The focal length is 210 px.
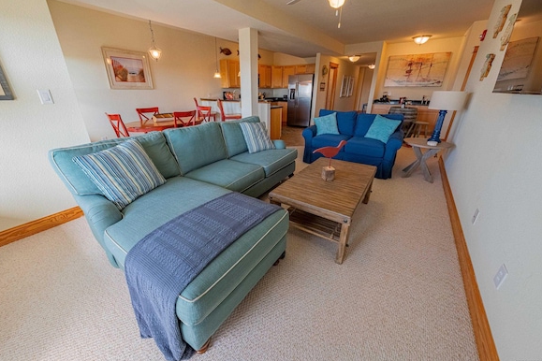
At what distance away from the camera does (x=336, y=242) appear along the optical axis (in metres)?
1.76

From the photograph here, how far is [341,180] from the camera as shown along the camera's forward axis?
2024mm

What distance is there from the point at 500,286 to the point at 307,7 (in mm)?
3979

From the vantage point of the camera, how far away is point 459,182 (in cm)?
242

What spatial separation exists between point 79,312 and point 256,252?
3.80 ft

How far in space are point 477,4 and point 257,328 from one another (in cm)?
511

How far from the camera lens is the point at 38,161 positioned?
6.10 feet

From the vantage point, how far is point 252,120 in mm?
2910

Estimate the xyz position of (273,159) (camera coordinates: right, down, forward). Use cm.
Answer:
(2, -25, 252)

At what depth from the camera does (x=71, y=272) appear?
1.53 meters

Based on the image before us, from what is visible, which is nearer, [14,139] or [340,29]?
[14,139]

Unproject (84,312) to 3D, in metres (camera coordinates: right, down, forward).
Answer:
(-1.13, 0.80, 1.27)

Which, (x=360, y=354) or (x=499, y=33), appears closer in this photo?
(x=360, y=354)

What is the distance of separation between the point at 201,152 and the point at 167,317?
1.62 m

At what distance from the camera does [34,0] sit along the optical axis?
161 cm

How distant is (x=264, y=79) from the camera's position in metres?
7.46

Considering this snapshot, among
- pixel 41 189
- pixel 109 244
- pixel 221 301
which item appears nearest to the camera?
pixel 221 301

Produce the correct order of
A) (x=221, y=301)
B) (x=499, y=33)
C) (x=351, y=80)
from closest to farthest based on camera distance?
(x=221, y=301) < (x=499, y=33) < (x=351, y=80)

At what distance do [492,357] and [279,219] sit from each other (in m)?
1.20

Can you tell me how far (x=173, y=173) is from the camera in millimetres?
1989

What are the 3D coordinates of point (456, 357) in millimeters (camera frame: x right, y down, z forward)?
(919, 883, 1122)

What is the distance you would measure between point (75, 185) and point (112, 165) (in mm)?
275
